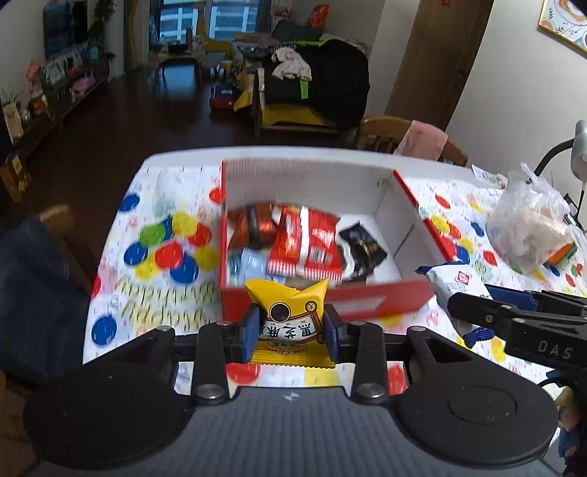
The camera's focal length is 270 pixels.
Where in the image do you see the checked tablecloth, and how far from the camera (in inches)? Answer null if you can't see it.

null

the point at [409, 106] vs the point at [150, 386], which is further away
Answer in a sentence.

That would be the point at [409, 106].

